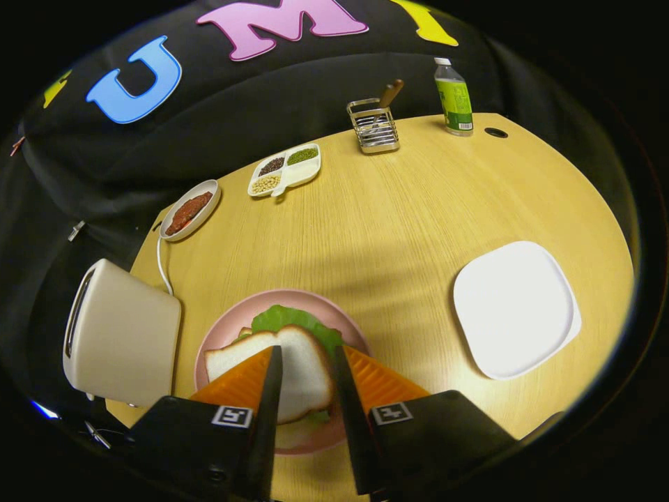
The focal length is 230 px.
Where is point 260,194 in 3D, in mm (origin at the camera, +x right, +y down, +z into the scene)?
(-132, -120, 388)

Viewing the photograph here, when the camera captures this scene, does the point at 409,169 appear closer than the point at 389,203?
No

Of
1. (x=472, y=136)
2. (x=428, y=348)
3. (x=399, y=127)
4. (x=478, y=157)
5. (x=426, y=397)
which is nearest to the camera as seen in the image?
(x=426, y=397)

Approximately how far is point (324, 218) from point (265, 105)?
0.410 m

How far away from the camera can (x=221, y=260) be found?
32.9 cm

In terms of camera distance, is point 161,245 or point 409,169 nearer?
point 409,169

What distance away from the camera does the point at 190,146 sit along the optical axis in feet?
1.582

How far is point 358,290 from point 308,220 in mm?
146

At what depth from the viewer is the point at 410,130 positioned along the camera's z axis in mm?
415

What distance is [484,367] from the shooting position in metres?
0.136

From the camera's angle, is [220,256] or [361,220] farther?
[220,256]

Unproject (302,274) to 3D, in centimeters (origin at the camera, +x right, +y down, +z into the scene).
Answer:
(-3.7, 3.1, 26.6)

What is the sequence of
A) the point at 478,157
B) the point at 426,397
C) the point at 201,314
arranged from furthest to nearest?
the point at 478,157
the point at 201,314
the point at 426,397

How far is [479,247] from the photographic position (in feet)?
0.709

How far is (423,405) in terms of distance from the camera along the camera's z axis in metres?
0.066

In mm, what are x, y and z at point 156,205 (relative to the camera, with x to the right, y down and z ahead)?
(-632, -201, 625)

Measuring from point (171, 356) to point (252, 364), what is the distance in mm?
208

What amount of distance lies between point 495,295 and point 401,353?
0.109 metres

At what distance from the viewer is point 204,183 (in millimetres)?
506

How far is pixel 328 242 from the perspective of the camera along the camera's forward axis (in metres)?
0.285

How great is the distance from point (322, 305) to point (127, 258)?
962 millimetres

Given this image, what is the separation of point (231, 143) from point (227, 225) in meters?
0.316

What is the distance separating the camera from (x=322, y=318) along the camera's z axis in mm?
206
